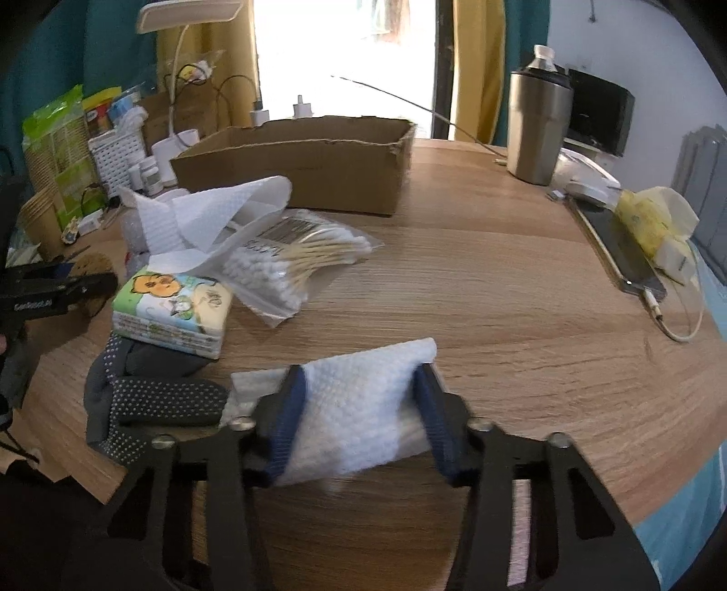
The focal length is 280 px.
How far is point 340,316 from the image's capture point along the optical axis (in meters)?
0.159

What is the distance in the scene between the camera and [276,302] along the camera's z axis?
13.4cm

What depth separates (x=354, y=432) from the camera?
0.089 meters

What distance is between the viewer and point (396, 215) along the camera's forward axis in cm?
23.9

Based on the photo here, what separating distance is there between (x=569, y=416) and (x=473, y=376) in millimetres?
60

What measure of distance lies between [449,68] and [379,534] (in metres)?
1.385

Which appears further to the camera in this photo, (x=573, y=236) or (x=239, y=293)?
(x=573, y=236)

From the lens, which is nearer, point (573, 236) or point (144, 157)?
point (573, 236)

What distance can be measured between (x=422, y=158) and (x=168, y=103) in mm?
475

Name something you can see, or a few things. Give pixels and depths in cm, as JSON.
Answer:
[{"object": "cardboard box", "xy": [314, 163], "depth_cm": 20.7}, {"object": "folded white cloth", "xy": [359, 400], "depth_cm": 9.6}, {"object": "grey dotted glove", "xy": [150, 395], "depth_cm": 10.5}]

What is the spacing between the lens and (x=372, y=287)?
17.4 centimetres

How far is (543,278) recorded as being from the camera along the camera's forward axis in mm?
174

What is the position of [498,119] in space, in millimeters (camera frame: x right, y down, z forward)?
(525, -671, 807)

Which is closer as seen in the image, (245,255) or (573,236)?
(245,255)

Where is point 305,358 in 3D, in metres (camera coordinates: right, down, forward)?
(-0.028, 0.031, 0.139)

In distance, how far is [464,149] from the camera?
1.344 ft

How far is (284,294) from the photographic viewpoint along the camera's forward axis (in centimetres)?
13.5

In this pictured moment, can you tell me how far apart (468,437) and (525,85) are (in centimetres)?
38.1
